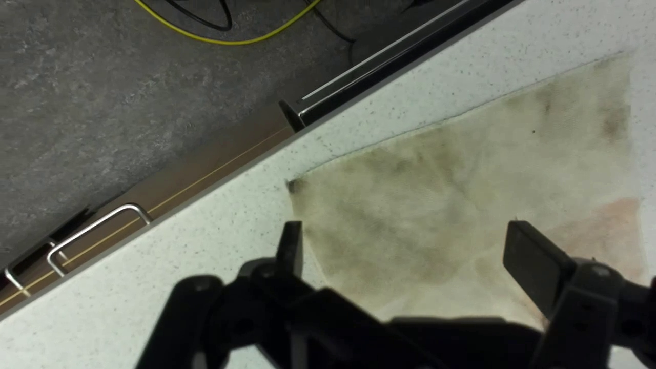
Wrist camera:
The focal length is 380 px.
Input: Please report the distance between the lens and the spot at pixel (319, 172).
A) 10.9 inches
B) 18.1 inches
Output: A
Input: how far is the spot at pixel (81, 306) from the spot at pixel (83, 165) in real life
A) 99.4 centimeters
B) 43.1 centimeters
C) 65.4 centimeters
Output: A
